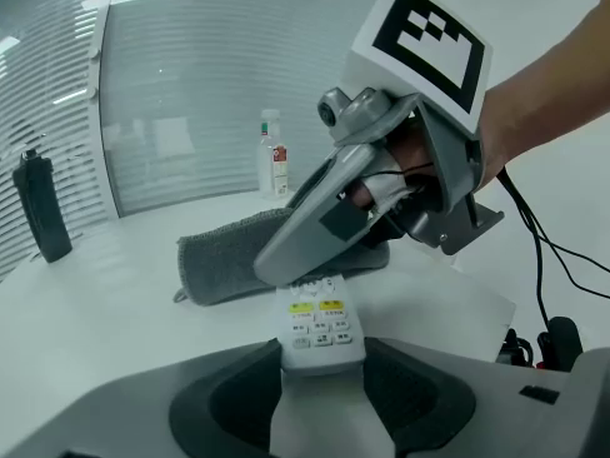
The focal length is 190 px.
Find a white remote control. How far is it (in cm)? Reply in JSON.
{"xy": [320, 325], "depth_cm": 10.1}
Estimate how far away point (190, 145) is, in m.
0.411
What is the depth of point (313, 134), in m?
0.588
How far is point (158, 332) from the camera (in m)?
0.112
